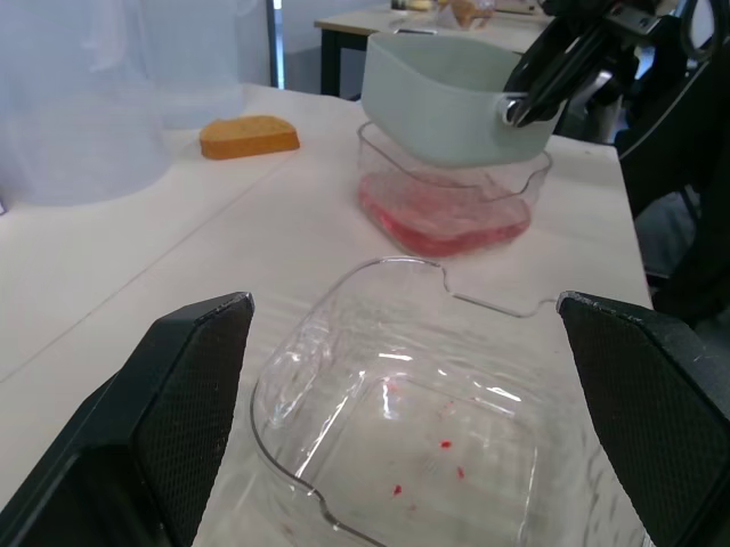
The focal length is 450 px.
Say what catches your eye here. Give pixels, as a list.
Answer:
- colander [439, 107]

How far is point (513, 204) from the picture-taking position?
1.359 ft

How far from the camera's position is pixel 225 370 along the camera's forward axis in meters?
0.083

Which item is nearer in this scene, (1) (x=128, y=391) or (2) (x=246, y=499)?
(1) (x=128, y=391)

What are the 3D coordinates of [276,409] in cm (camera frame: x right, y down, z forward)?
(-5.1, 7.5, 24.9)

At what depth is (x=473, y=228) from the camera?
0.394 meters

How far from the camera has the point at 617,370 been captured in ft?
0.259

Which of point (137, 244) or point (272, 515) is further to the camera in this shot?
point (137, 244)

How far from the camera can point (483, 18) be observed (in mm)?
1312

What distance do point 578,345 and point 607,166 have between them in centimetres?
60.3

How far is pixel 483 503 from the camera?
0.729ft

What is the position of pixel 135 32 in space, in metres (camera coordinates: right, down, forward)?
(-0.207, -0.215, 0.394)

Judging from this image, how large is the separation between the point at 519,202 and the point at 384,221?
5.08 inches

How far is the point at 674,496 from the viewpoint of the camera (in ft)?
0.209

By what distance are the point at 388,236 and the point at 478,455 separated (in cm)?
21.7

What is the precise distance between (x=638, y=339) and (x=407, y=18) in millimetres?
1541

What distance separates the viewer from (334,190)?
47.8cm

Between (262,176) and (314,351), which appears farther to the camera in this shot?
(262,176)
